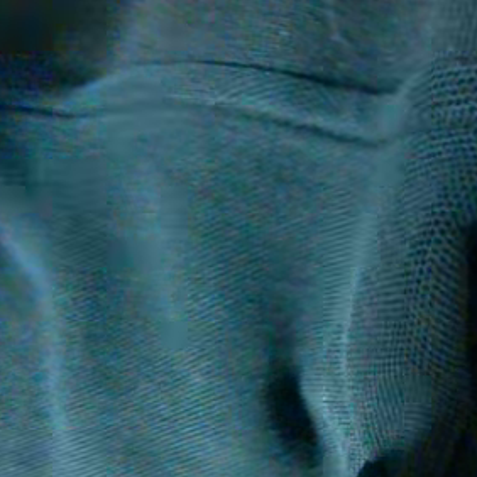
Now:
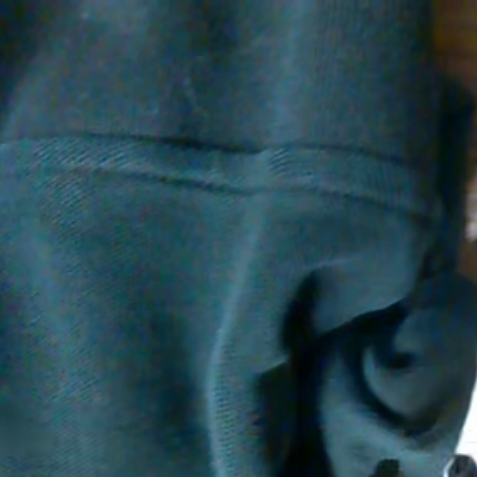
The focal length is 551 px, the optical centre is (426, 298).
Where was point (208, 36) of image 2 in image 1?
out of view
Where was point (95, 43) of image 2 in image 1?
out of view
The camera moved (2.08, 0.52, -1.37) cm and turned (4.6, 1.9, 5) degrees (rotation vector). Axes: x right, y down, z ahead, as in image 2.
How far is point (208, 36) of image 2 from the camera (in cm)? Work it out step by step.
In image 1: out of view, so can't triangulate
Depth by eye: about 12.2 cm
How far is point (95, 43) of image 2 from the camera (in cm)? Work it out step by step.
In image 1: out of view, so can't triangulate
Depth by eye: about 12.7 cm
